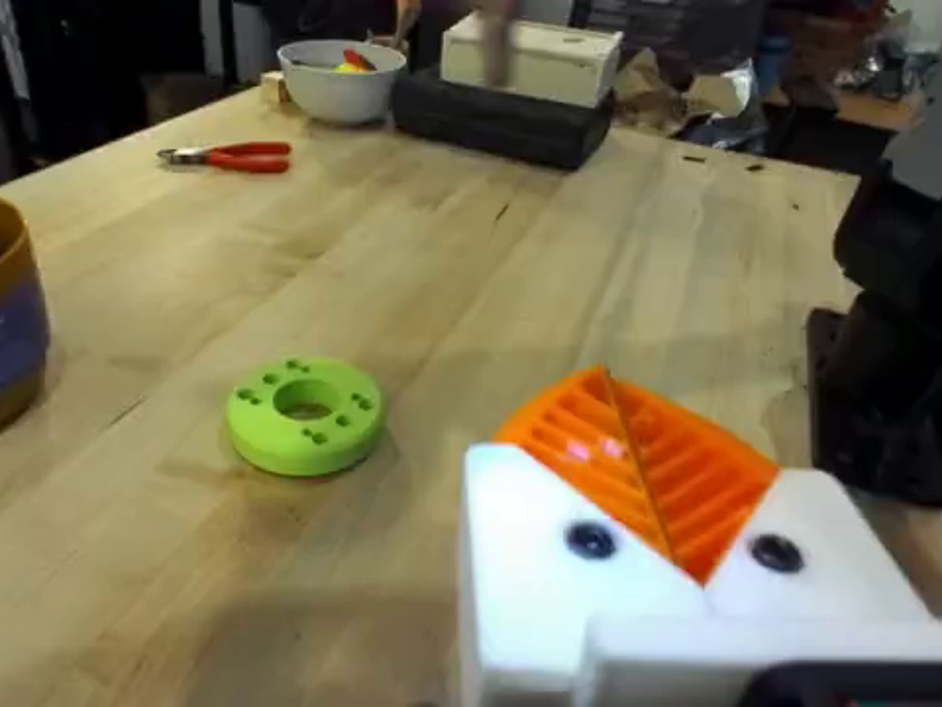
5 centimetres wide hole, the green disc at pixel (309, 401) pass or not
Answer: Nope
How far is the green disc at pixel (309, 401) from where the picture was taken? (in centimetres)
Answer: About 42.8 centimetres
